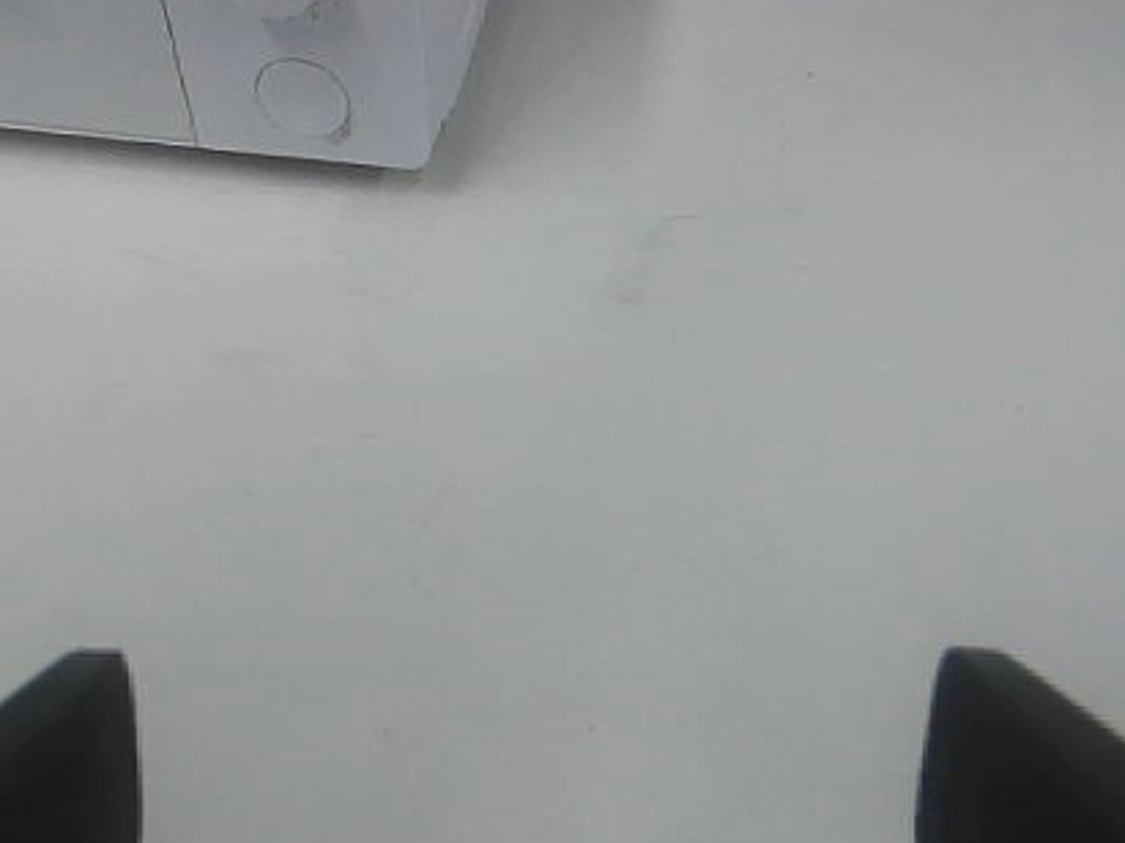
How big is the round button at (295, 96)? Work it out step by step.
True size ≈ 3.6 cm
Endpoints: (255, 88), (349, 107)
Size in the image = √((349 - 255)² + (107 - 88)²) = 96 px
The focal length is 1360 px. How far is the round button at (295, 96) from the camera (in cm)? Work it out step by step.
Distance = focal length · true size / size in the image = 1360 · 3.6 / 96 = 51.0 cm
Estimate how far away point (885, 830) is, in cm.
36.2
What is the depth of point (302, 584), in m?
0.417
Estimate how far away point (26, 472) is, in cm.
44.8
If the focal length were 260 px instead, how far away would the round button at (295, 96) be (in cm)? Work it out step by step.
Distance = focal length · true size / size in the image = 260 · 3.6 / 96 = 9.8 cm
